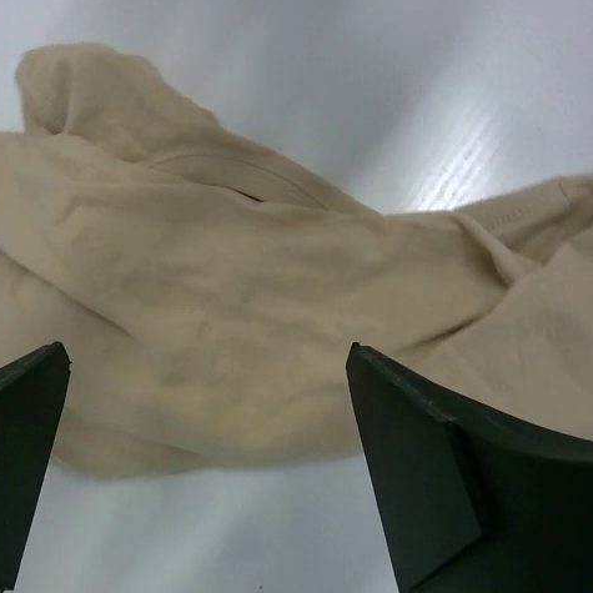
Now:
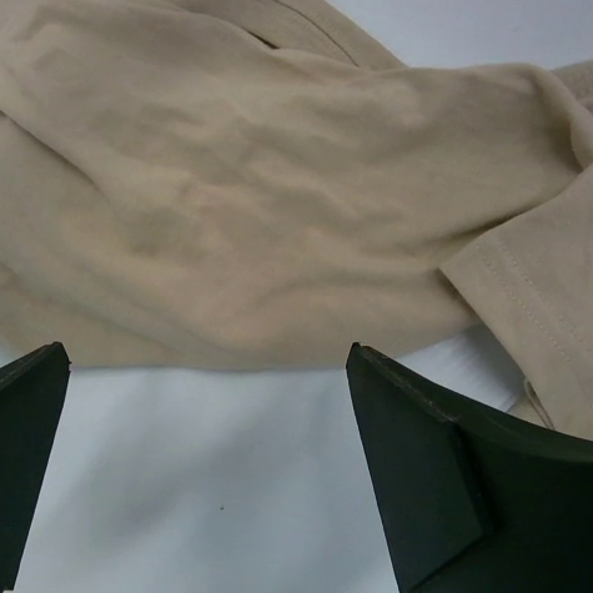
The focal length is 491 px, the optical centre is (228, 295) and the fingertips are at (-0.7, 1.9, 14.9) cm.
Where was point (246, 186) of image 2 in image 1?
[249, 319]
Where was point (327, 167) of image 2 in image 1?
[312, 298]
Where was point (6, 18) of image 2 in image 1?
[45, 205]
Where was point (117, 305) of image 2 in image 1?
[155, 427]
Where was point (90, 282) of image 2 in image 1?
[131, 411]
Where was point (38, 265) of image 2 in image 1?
[89, 403]
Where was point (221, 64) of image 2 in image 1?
[218, 222]
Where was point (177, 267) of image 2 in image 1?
[201, 391]
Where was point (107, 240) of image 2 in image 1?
[143, 376]
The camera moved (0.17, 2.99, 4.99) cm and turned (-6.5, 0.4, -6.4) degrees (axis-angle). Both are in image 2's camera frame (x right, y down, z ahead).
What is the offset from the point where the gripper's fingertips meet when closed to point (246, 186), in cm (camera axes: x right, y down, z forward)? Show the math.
In image 1: (249, 319)
Lens distortion: small
Corrected for the turn = (249, 319) rotated by (6.5, -0.4, 6.4) degrees = (246, 265)
Parallax in y = 265 − 186 = 79 px
Pixels from centre = 265 − 295 = -30 px
Depth = (focal length × move down − pixels from centre × move ahead) ÷ parallax = (491 × 2.99 − (-30) × 4.99) ÷ 79 = (1468.09 − (-149.7)) ÷ 79 = 1617.79 ÷ 79 = 20.5 cm
Right of the camera = (x − centre x) × depth ÷ focal length = (246 − 228) × 20.5 ÷ 491 = 0.8 cm
Down from the camera = (y − centre y) × depth ÷ focal length = (186 − 295) × 20.5 ÷ 491 = -4.6 cm
From the fingertips = (right, down, depth) − fingertips = (0.8, -4.6, 20.5) − (-0.7, 1.9, 14.9) = (1.5, -6.5, 5.6) cm
Between the fingers? no
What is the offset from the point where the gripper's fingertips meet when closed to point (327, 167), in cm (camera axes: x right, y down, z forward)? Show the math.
In image 1: (312, 298)
Lens distortion: small
Corrected for the turn = (312, 298) rotated by (6.5, -0.4, 6.4) degrees = (311, 251)
Parallax in y = 251 − 167 = 84 px
Pixels from centre = 251 − 295 = -44 px
Depth = (focal length × move down − pixels from centre × move ahead) ÷ parallax = (491 × 2.99 − (-44) × 4.99) ÷ 84 = (1468.09 − (-219.56)) ÷ 84 = 1687.65 ÷ 84 = 20.1 cm
Right of the camera = (x − centre x) × depth ÷ focal length = (327 − 228) × 20.1 ÷ 491 = 4.1 cm
Down from the camera = (y − centre y) × depth ÷ focal length = (167 − 295) × 20.1 ÷ 491 = -5.2 cm
From the fingertips = (right, down, depth) − fingertips = (4.1, -5.2, 20.1) − (-0.7, 1.9, 14.9) = (4.8, -7.1, 5.2) cm
Between the fingers? no
